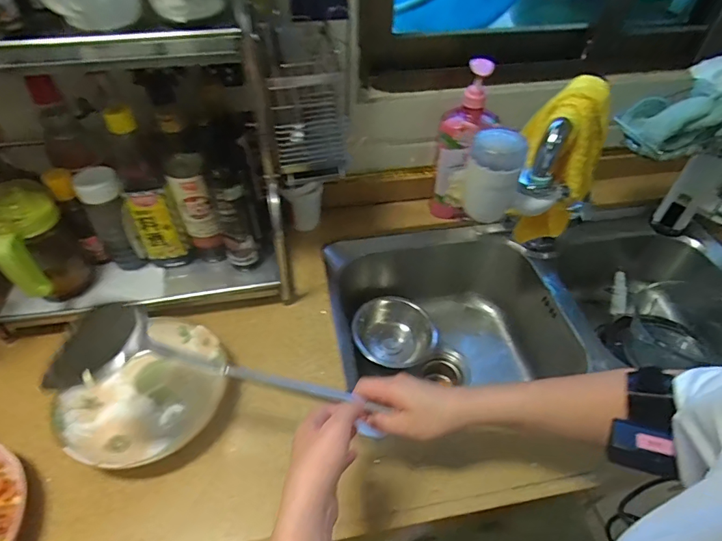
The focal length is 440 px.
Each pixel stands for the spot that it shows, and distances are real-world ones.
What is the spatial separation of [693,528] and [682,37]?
2.914ft

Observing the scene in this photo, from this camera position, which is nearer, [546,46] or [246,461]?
[246,461]

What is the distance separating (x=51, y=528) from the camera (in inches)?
18.68

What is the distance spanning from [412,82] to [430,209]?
227mm

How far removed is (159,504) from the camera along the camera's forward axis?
49.0 cm

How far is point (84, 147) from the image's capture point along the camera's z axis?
0.601m

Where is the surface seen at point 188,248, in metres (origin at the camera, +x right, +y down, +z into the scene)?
(-0.266, -0.034, 0.682)

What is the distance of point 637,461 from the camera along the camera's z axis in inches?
13.30

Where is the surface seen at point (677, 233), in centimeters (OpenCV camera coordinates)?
(61.6, -7.2, 86.3)

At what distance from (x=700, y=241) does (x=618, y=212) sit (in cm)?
15.0

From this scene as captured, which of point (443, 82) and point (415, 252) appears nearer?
point (443, 82)

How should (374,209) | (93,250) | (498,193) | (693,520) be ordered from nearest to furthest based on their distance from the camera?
(693,520) < (498,193) < (93,250) < (374,209)

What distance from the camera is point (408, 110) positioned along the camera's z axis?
0.752 meters

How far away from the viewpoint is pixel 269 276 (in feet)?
2.307

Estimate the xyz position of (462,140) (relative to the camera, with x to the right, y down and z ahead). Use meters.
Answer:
(0.164, -0.210, 0.714)

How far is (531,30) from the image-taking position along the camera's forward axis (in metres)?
0.749

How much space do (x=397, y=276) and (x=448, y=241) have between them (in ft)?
0.460

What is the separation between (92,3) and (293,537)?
542 mm

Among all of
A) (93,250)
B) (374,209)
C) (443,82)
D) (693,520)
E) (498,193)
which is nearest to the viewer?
(693,520)

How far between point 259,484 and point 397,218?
0.515 m

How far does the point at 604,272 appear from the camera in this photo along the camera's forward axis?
3.002ft

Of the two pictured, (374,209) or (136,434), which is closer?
(136,434)

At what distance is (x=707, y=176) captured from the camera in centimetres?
75.8
